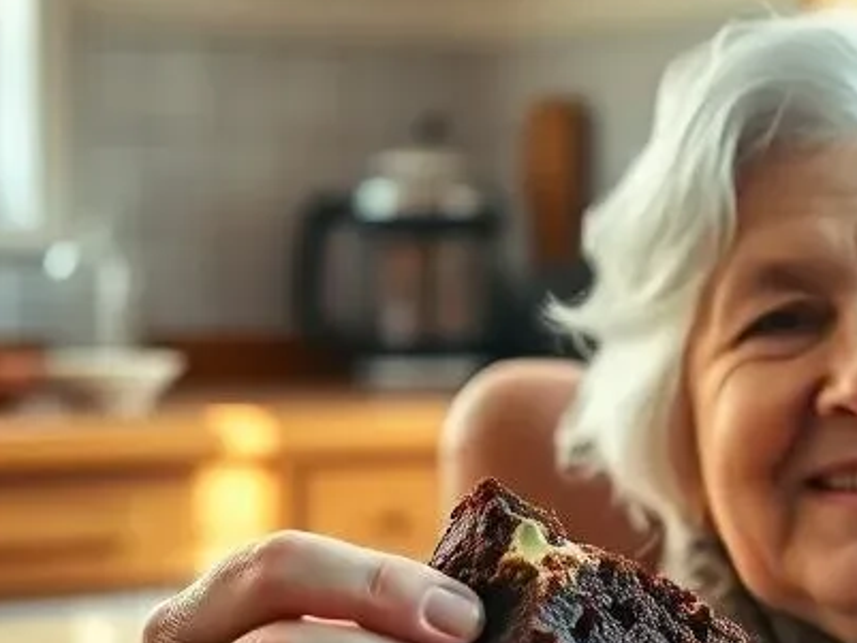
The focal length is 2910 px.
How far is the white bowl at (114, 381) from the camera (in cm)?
356.1
